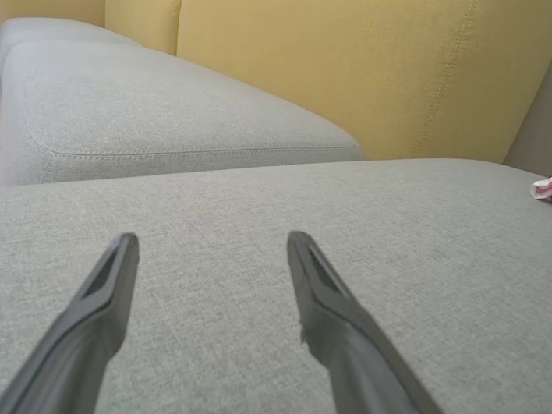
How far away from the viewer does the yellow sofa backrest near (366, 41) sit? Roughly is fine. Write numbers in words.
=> Seventy-four centimetres.
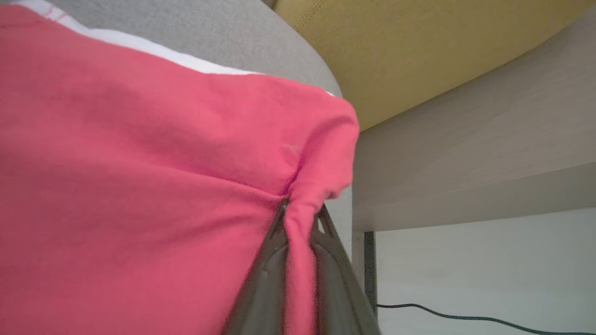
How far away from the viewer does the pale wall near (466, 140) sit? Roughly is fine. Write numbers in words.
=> Thirty-nine centimetres.
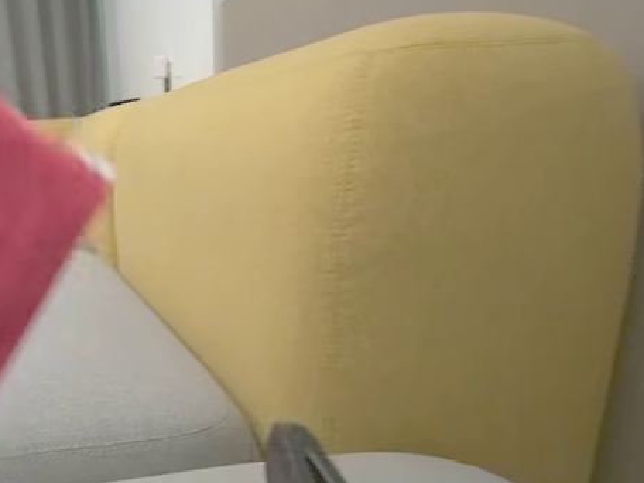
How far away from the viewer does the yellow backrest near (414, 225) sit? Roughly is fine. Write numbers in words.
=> Sixty-one centimetres.
